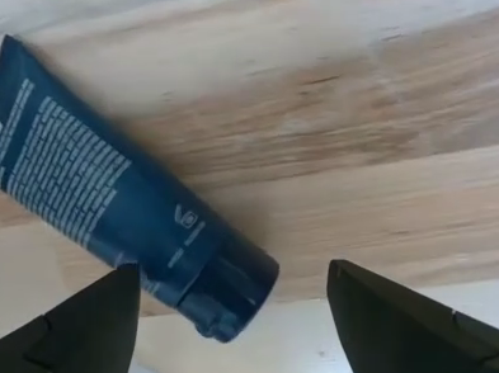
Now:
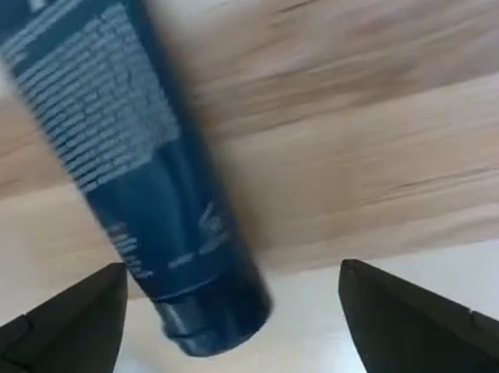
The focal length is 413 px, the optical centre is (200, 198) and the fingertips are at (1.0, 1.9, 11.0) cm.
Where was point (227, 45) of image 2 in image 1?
[259, 106]
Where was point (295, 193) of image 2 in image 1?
[300, 233]
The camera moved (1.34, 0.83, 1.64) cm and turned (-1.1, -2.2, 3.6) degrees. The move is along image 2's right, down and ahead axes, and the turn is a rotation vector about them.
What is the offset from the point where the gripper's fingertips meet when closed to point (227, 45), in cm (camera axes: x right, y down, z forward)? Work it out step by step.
Same point in image 1: (259, 106)
Lens distortion: small
Without the rotation = (259, 106) rotated by (1.1, 2.2, -3.6) degrees = (269, 93)
Disparity in y = 93 - 45 = 48 px
Pixels from centre = 93 - 198 = -105 px
Depth = (focal length * move down - pixels from centre * move ahead) / disparity = (413 * 0.83 - (-105) * 1.64) / 48 = (342.79 - (-172.2)) / 48 = 514.99 / 48 = 10.7 cm
Right of the camera = (x - centre x) * depth / focal length = (227 - 200) * 10.7 / 413 = 0.7 cm
Down from the camera = (y - centre y) * depth / focal length = (45 - 198) * 10.7 / 413 = -4.0 cm
Offset = (right, down, depth) - fingertips = (0.7, -4.0, 10.7) - (1.0, 1.9, 11.0) = (-0.3, -5.9, -0.3) cm
Between the fingers? no
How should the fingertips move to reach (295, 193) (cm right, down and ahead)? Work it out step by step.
Same point in image 1: (300, 233)
Lens distortion: small
Without the rotation = (300, 233) rotated by (1.1, 2.2, -3.6) degrees = (319, 218)
Disparity in y = 218 - 193 = 25 px
Pixels from centre = 218 - 198 = 20 px
Depth = (focal length * move down - pixels from centre * move ahead) / disparity = (413 * 0.83 - 20 * 1.64) / 25 = (342.79 - 32.8) / 25 = 309.99 / 25 = 12.4 cm
Right of the camera = (x - centre x) * depth / focal length = (295 - 200) * 12.4 / 413 = 2.9 cm
Down from the camera = (y - centre y) * depth / focal length = (193 - 198) * 12.4 / 413 = -0.2 cm
Offset = (right, down, depth) - fingertips = (2.9, -0.2, 12.4) - (1.0, 1.9, 11.0) = (1.9, -2.1, 1.4) cm
Between the fingers? no
